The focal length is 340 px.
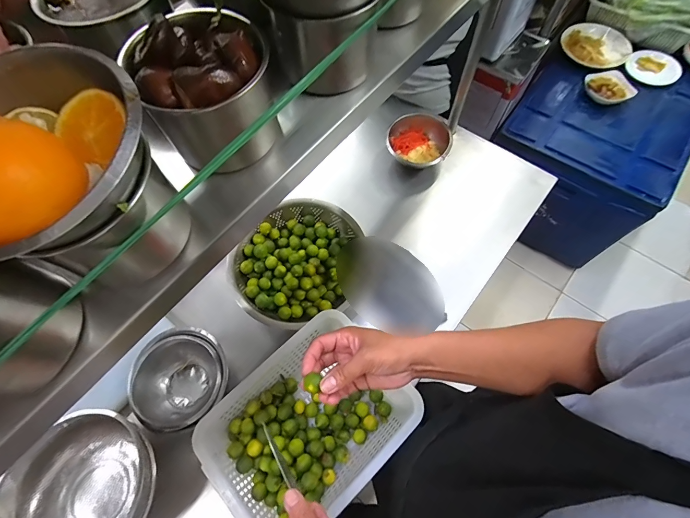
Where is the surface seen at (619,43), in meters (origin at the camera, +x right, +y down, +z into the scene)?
(1.123, -0.881, 1.407)

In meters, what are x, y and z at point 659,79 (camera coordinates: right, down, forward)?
(1.234, -0.704, 1.346)

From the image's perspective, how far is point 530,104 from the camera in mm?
1335

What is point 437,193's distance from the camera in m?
0.940

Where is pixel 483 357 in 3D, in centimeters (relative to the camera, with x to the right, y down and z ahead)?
(17.1, 12.2, 42.4)

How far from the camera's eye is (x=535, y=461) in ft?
0.932

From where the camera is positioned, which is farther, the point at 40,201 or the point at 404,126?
the point at 404,126

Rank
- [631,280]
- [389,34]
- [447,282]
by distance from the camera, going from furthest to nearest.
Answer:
[631,280], [447,282], [389,34]

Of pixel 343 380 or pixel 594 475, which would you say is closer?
pixel 594 475

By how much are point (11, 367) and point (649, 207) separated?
1.613 metres

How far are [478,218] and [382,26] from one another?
0.624 meters

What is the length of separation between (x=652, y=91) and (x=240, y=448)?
1825mm

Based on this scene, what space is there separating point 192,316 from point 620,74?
174.4 centimetres

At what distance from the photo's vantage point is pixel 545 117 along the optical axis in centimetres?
131.4

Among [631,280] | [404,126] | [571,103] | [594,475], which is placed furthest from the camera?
[631,280]

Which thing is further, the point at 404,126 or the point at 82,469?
the point at 404,126

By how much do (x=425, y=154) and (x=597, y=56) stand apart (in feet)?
4.061

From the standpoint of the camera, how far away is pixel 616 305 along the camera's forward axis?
1538 mm

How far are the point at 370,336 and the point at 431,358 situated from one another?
0.263ft

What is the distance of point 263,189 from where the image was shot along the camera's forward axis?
415 millimetres

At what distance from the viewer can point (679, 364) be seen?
0.241m

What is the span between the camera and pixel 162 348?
0.601m

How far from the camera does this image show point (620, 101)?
1291 millimetres
